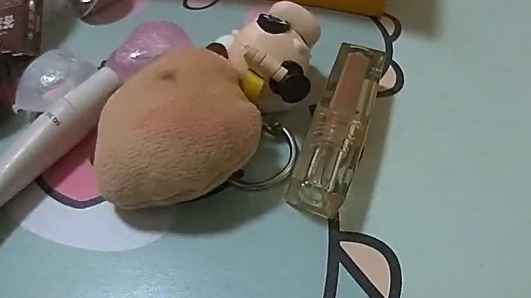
How far should the jaws open to grab the tan plush located at (181, 126)?
1) 2.9 cm
2) 5.1 cm
=> 2
Quick one: depth of the tan plush located at (181, 126)?
1) 44.8 cm
2) 11.5 cm
3) 22.7 cm
4) 88.2 cm
=> 2
